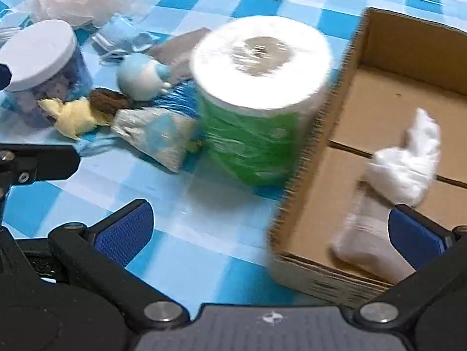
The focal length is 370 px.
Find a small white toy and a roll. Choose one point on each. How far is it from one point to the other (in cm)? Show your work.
Small white toy: pixel (143, 77), depth ~ 32.9 cm
Roll: pixel (261, 72), depth ~ 24.3 cm
Difference across the image ~ 11.5 cm
Depth difference = 32.9 - 24.3 = 8.6 cm
Distance = sqrt(difference across the image**2 + depth difference**2) = sqrt(11.5**2 + 8.6**2) = 14.4 cm
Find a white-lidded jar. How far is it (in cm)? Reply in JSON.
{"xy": [43, 56], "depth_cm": 30.1}
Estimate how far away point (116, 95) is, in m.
0.336
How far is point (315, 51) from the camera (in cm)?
25.8
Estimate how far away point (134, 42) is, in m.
0.377
